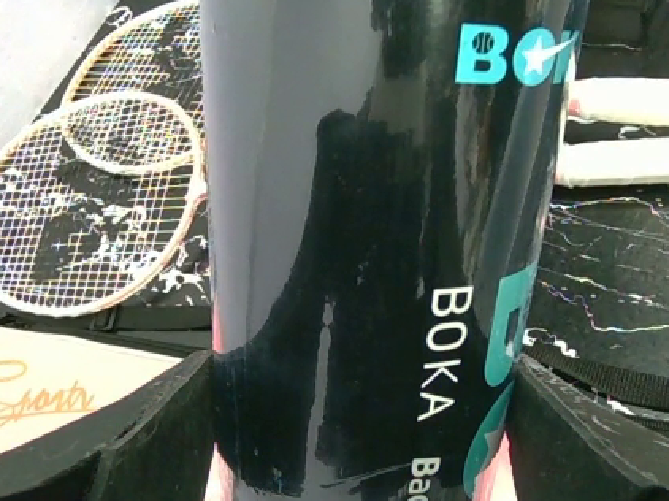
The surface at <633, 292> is 0 millimetres above the table.
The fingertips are 208 millimetres off the table.
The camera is 344 millimetres above the table.
